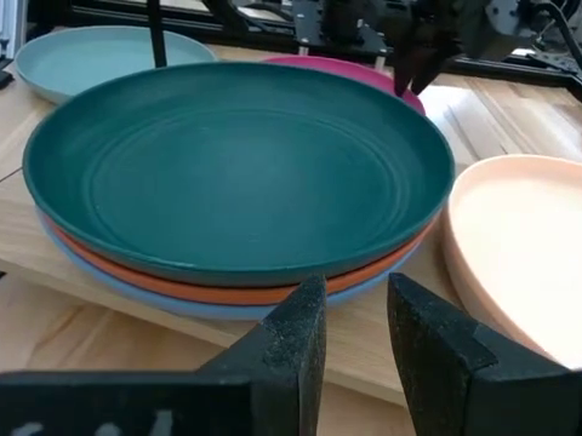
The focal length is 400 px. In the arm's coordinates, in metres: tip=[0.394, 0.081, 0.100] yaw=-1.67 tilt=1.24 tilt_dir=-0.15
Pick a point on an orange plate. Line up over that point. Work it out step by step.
Orange plate: at (199, 293)
Where the gripper would land: below the image
Offset right in the image ≈ -0.050 m
Offset up in the image ≈ 0.013 m
Image right, in the arm's axes = (cos(yaw), sin(yaw)) = (cos(-1.67), sin(-1.67)) = (-0.099, -0.995)
Image up, in the arm's axes = (-sin(yaw), cos(yaw)) = (0.995, -0.099)
Move = offset right × image right + offset up × image up = -0.050 × (-0.099, -0.995) + 0.013 × (0.995, -0.099) = (0.018, 0.048) m
Target = tip + move = (0.394, 0.081) + (0.018, 0.048) = (0.412, 0.129) m
Distance to move = √(0.018² + 0.048²) = 0.051 m
Lined up before moving (within 0.02 m)? 0.051 ≥ 0.02, so no
